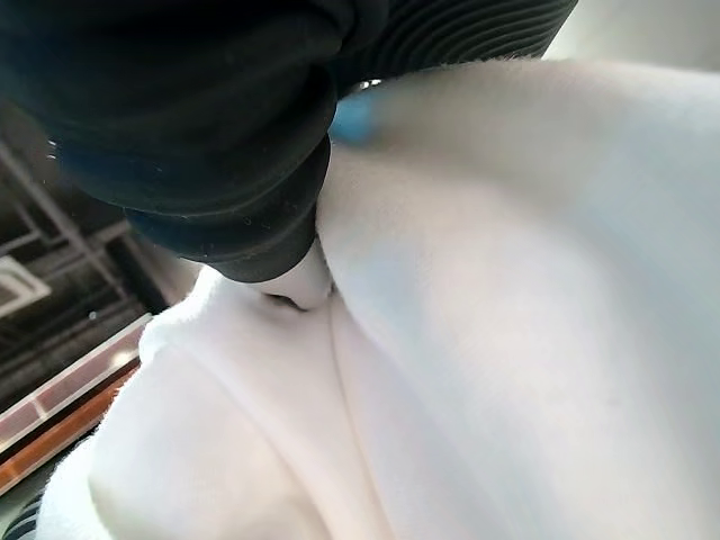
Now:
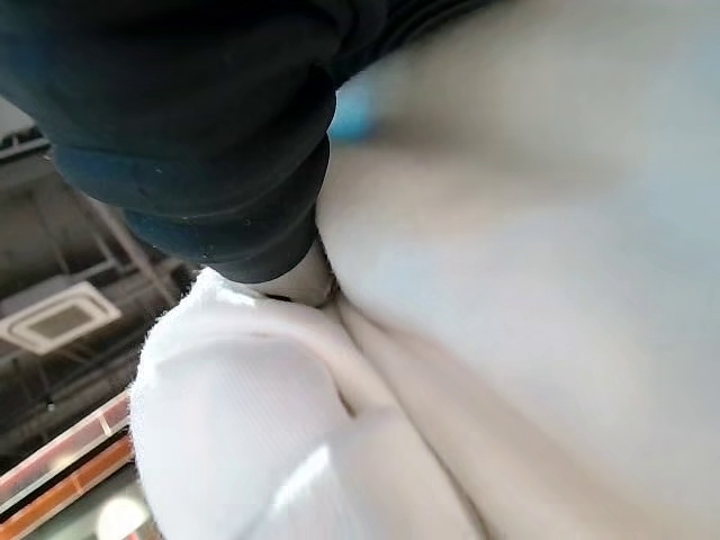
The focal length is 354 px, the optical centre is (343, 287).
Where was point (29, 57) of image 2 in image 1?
on the gripper
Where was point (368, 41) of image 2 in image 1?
on the gripper
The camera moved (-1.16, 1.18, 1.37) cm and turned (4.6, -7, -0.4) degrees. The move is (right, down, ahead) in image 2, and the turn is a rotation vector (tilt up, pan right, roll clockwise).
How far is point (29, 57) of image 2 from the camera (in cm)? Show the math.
Match in image 1: it moves with the camera, so can't triangulate
Depth by eye ≈ 4.2 cm
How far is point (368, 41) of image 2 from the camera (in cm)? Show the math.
Match in image 1: it moves with the camera, so can't triangulate
Depth by eye ≈ 6.7 cm
